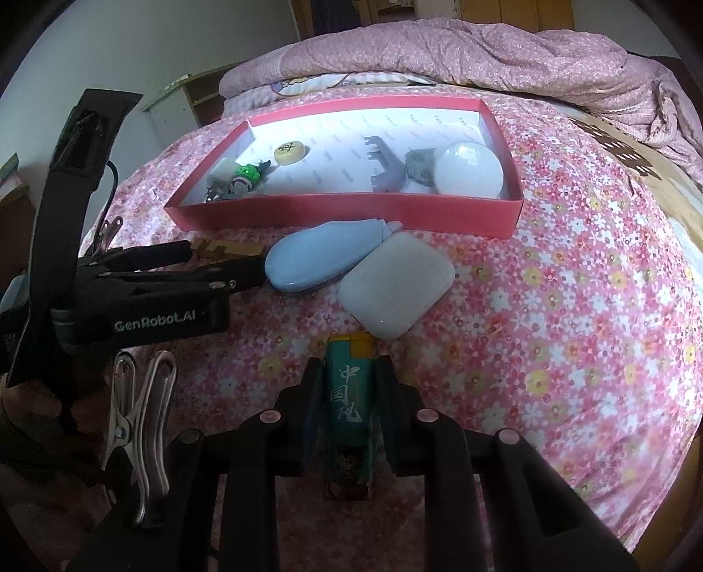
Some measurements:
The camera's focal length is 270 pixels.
If the image were rotated 90 degrees clockwise, would the white round jar be below or above the teal lighter?
a) above b) below
=> b
If the image is turned a quarter turn clockwise, does the white round jar end up lower or higher than the teal lighter?
a) lower b) higher
=> a
If fog creeps into the image from the top edge, which of the teal lighter or the white round jar is swallowed first?
a) the teal lighter b) the white round jar
=> b
